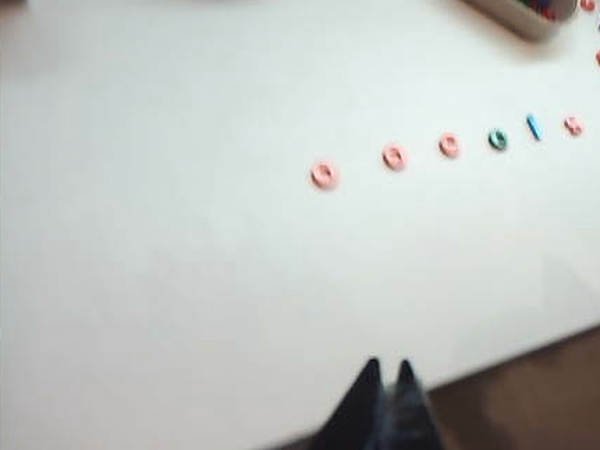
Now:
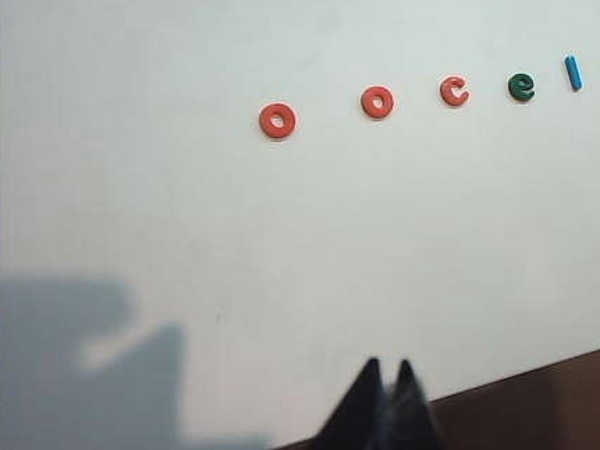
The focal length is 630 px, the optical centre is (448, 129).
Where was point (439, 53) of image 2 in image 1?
[433, 121]
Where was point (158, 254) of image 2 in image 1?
[254, 275]
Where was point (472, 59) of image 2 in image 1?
[458, 123]
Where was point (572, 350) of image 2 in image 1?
[573, 327]
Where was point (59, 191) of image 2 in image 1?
[175, 235]
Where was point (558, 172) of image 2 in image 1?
[536, 198]
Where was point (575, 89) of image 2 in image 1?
[538, 139]
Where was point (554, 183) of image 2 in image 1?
[535, 206]
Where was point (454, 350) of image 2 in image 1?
[484, 332]
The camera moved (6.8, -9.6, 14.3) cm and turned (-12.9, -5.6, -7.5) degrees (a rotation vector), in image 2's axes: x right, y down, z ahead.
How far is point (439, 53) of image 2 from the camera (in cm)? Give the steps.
In image 1: (433, 121)
Lens distortion: small
With the camera's turn undone = (433, 121) rotated by (12.9, 5.6, 7.5) degrees = (506, -21)
Disparity in y = -21 − 53 = -74 px
Pixels from centre = -21 − 129 = -150 px
Depth = (focal length × move down − pixels from centre × move ahead) ÷ disparity = (630 × (-9.6) − (-150) × 14.3) ÷ (-74) = (-6048 − (-2145)) ÷ (-74) = -3903 ÷ (-74) = 52.7 cm
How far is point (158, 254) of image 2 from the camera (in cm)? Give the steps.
In image 1: (254, 275)
Lens distortion: small
With the camera's turn undone = (254, 275) rotated by (12.9, 5.6, 7.5) degrees = (316, 108)
Disparity in x = 316 − 158 = 158 px
Pixels from centre = 316 − 448 = -132 px
Depth = (focal length × move right − pixels from centre × move ahead) ÷ disparity = (630 × 6.8 − (-132) × 14.3) ÷ 158 = (4284 − (-1887.6)) ÷ 158 = 6171.6 ÷ 158 = 39.1 cm
